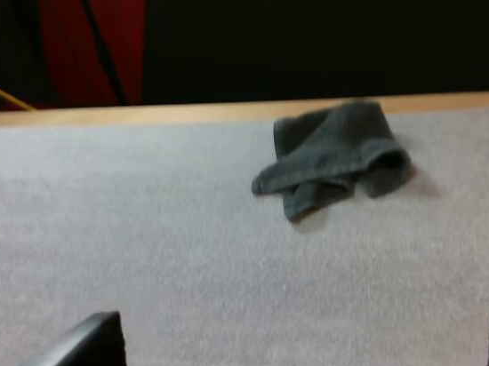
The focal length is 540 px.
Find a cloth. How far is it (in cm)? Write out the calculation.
Position in the image: (340, 146)
Edges: (254, 179), (393, 139)
Span in the image = sqrt((393 - 254)^2 + (179 - 139)^2) = 145 px
Physical span: about 18.3 cm
Depth = focal length * physical span / span in the image = 540 * 18.3 / 145 = 68.2 cm
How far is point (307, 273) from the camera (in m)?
0.57
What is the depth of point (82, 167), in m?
0.82
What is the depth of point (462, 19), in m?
1.02
